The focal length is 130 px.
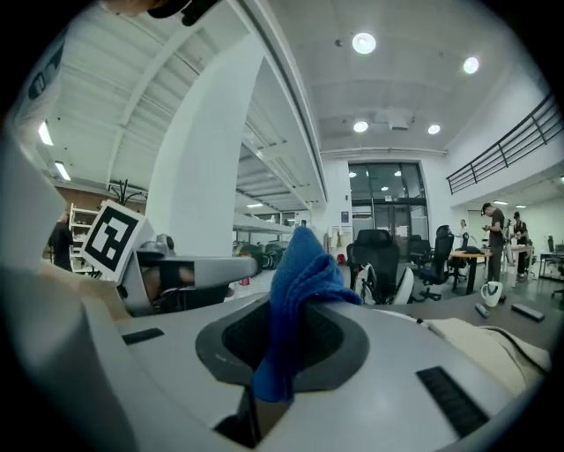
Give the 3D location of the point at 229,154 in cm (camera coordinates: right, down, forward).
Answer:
(-19.5, -25.2, 40.8)

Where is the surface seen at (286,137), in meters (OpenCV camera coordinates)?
(0.017, -1.209, 1.601)

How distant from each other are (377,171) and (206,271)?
275.52 inches

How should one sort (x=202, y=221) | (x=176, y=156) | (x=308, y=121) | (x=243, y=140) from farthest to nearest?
(x=308, y=121)
(x=243, y=140)
(x=202, y=221)
(x=176, y=156)

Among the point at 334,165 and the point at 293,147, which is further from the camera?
the point at 334,165

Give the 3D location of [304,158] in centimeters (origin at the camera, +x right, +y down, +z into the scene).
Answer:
(32.0, -115.1, 209.0)

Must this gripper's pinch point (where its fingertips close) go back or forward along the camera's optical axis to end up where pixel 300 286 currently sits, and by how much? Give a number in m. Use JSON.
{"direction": "back", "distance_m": 0.025}

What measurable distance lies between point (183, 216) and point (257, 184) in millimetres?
1078

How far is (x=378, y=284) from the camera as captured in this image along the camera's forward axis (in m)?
0.99

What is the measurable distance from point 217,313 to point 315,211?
5818mm

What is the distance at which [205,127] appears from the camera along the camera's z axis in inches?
11.83

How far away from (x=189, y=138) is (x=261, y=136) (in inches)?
78.56

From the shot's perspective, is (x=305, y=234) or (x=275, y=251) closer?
(x=305, y=234)

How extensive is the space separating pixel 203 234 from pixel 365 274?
3.549 ft

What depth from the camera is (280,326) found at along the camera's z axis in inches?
3.08

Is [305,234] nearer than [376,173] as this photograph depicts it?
Yes

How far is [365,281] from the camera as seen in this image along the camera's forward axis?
0.88 m

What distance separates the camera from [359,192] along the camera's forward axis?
5319 mm

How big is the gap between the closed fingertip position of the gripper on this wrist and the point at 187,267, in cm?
8.8

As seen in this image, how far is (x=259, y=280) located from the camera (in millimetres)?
959

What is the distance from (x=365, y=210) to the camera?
514.9 centimetres

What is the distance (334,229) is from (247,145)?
16.428ft

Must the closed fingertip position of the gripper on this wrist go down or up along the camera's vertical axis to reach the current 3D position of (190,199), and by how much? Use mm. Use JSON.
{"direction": "up", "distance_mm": 119}

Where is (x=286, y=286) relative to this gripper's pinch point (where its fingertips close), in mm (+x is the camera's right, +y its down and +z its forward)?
(8, -13, -22)

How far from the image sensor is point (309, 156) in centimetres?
202.1

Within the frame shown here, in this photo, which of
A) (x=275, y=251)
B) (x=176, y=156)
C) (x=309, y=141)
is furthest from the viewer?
(x=309, y=141)

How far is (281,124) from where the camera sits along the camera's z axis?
53.47 inches
